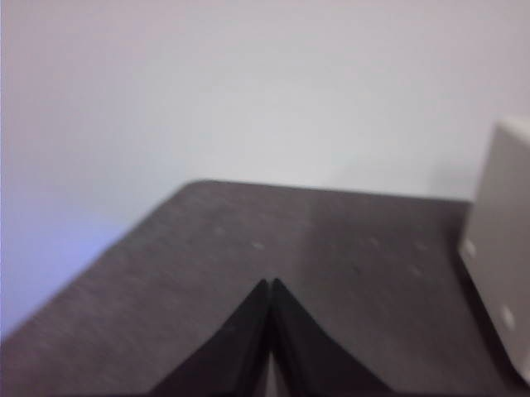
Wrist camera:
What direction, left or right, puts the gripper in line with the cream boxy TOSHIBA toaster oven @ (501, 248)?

Right

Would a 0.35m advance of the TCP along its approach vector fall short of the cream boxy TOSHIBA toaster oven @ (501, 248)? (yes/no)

No

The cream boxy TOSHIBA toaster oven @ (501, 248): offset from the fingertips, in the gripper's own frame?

Right by 0.221m, down by 0.102m, forward by 0.220m

